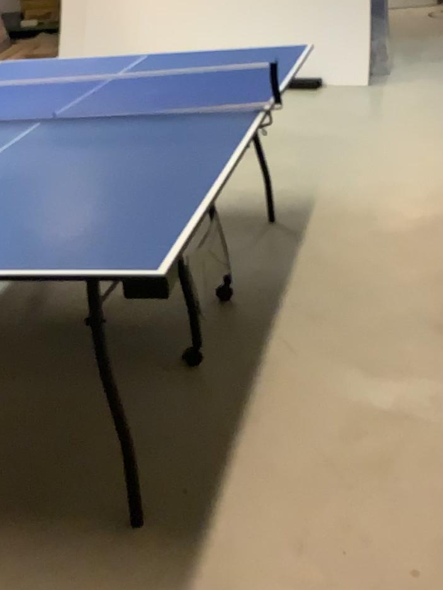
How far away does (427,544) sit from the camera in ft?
7.79

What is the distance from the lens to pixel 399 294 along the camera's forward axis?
3.66 meters

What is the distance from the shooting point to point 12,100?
331 centimetres

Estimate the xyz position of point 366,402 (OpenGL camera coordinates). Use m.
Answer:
(0.41, -0.30, -2.96)

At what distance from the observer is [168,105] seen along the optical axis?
3179 mm

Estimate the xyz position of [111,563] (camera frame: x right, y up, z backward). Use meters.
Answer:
(-0.25, -0.60, -2.39)

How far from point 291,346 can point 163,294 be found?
1.72ft

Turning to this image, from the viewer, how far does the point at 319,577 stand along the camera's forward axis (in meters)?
2.29

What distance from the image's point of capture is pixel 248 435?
2.84m

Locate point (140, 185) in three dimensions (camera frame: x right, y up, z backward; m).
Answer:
(-0.20, 0.27, -2.48)

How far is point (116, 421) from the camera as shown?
2.51 metres

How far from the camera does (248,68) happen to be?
335cm

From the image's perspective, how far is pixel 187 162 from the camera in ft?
8.59
